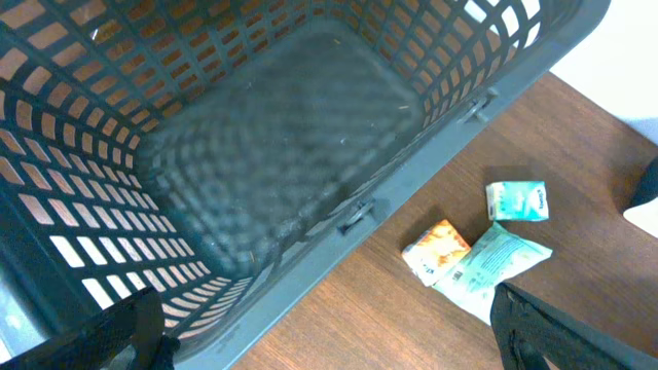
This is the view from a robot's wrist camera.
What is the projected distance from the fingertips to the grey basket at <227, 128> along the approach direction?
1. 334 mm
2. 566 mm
1
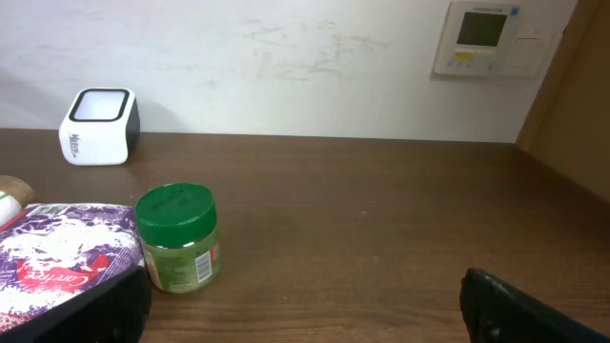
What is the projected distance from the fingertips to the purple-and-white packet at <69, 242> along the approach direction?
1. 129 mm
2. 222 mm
1
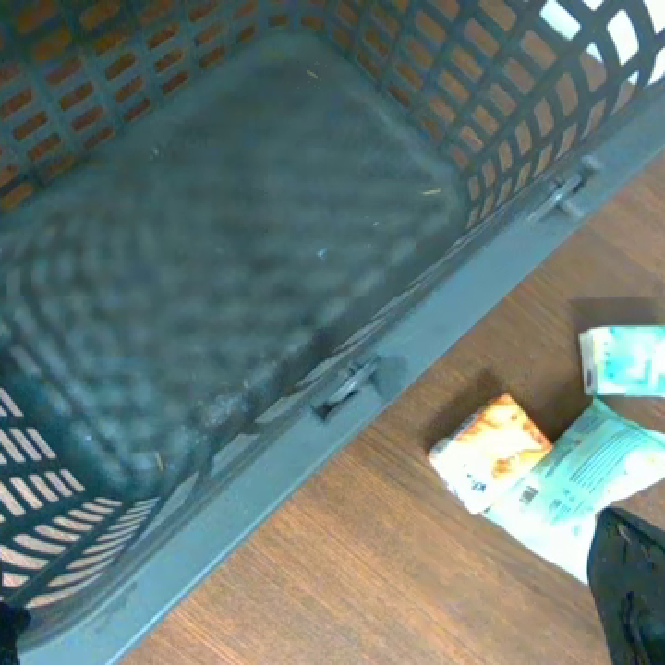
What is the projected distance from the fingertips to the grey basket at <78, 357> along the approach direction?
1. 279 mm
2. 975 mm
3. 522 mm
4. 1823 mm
1
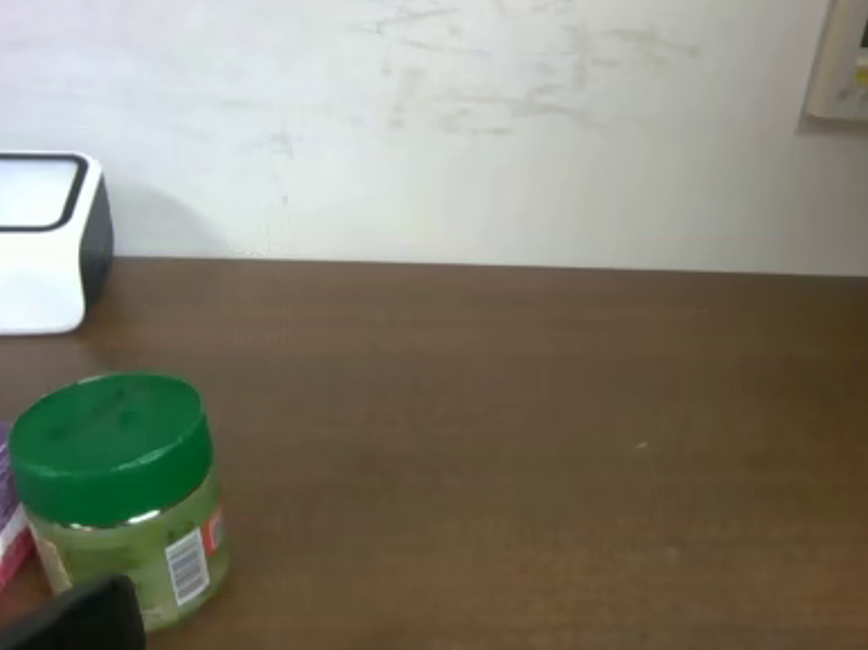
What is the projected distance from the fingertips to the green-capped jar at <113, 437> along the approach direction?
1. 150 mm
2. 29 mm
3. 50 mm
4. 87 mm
1
